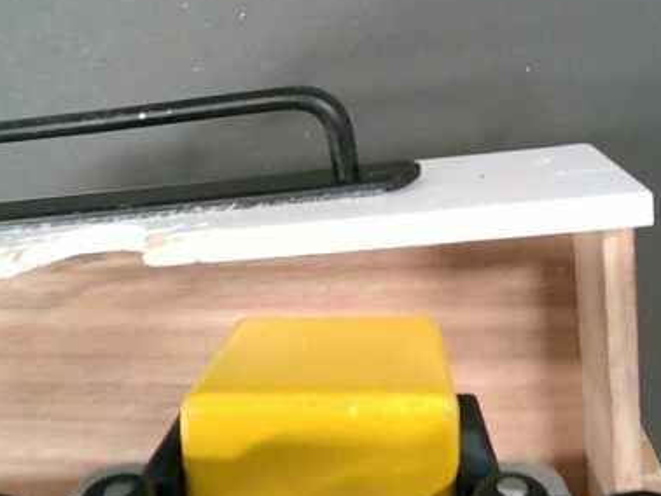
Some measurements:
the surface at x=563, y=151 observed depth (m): 0.238
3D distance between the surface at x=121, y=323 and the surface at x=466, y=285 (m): 0.140
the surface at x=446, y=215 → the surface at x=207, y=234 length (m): 0.068
